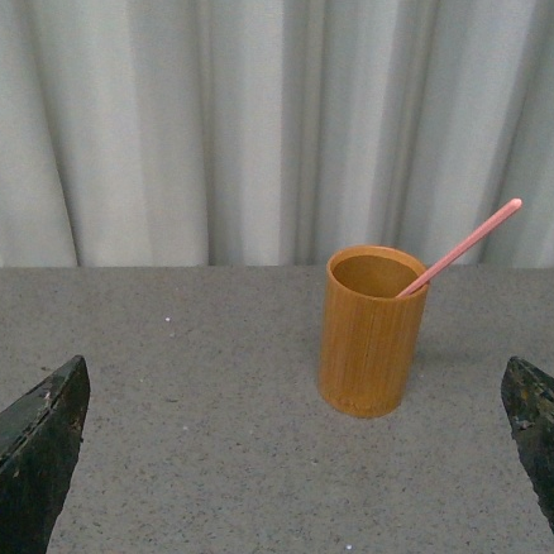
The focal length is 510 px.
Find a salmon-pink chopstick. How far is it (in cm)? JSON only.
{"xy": [515, 205], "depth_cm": 32.6}
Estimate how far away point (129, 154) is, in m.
0.570
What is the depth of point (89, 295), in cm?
59.5
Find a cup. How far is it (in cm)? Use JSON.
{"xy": [368, 325], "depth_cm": 38.6}
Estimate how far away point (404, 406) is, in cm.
44.8
